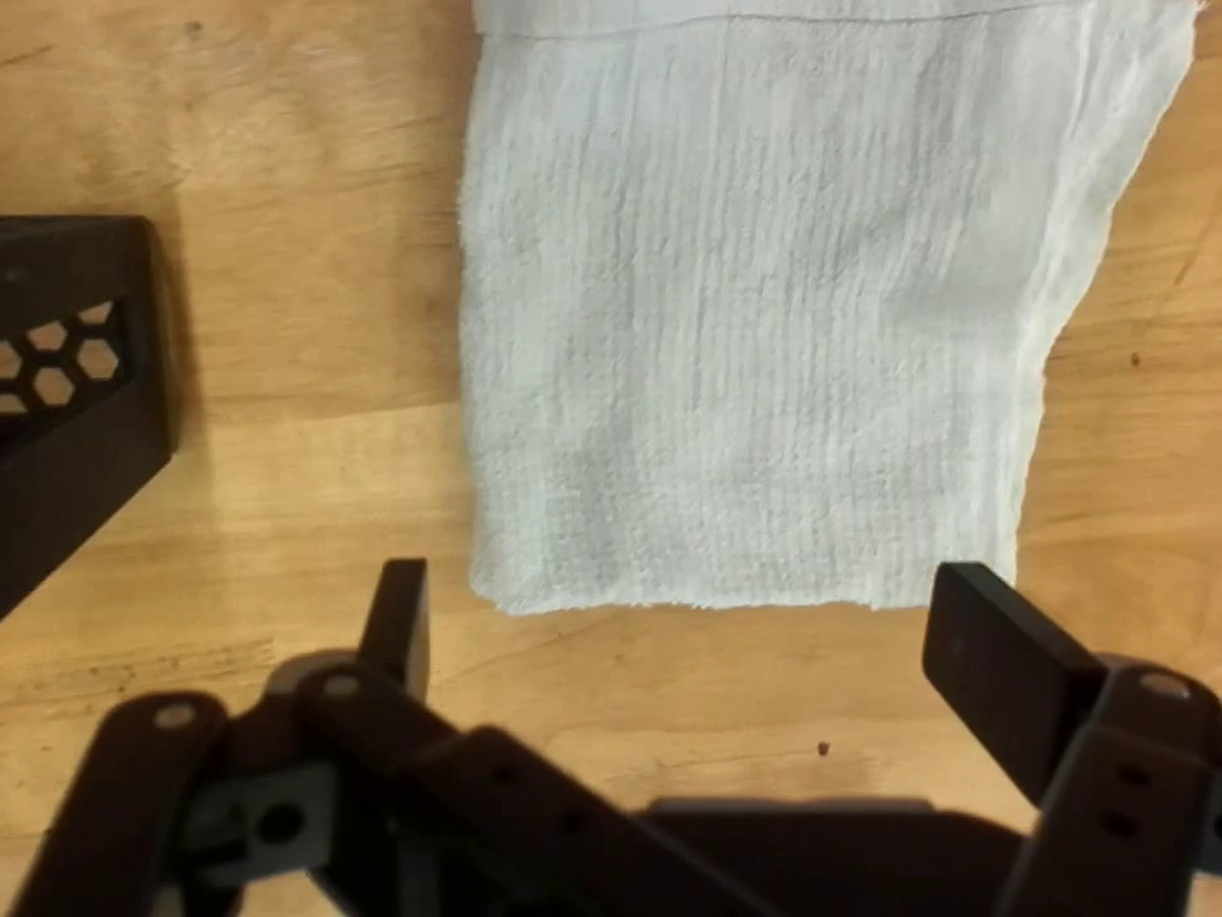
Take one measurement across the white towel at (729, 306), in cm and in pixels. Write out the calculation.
Actual span ~ 18.9 cm
Opposite edges: (462, 306), (1073, 306)
Span in the image = 1073 - 462 = 611 px
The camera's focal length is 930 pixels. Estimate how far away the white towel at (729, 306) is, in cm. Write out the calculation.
Depth = focal length * actual span / span in the image = 930 * 18.9 / 611 = 28.8 cm
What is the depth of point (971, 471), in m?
0.300
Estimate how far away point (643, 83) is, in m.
0.265
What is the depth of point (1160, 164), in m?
0.292
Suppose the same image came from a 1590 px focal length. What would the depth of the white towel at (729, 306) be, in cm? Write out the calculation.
Depth = focal length * actual span / span in the image = 1590 * 18.9 / 611 = 49.2 cm
